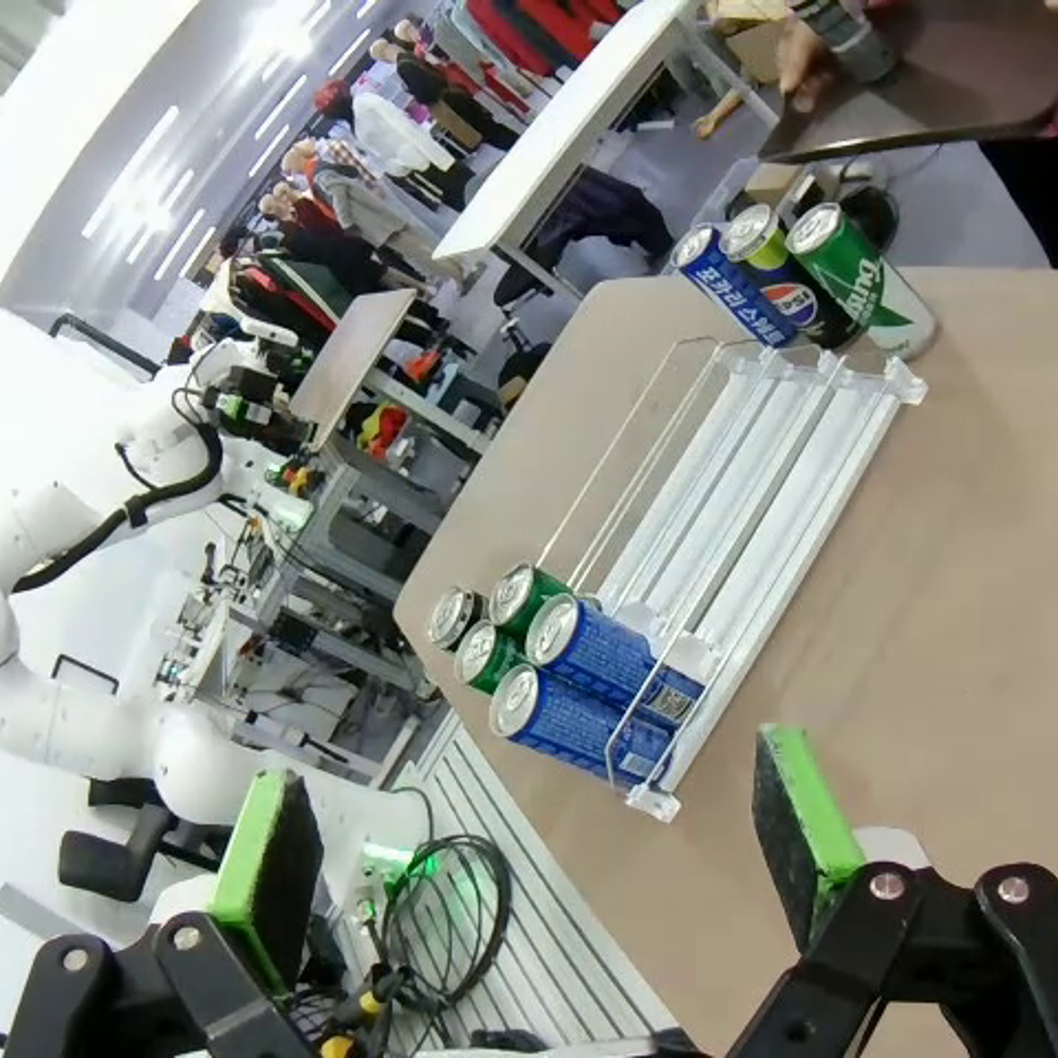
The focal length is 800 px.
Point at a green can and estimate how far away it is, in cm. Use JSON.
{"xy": [490, 655], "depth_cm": 58.1}
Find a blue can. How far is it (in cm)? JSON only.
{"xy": [543, 715], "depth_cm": 51.3}
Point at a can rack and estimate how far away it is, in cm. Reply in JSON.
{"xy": [754, 463], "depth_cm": 67.1}
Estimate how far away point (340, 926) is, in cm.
109.3
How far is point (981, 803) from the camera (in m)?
0.390
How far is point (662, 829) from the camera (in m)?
0.563
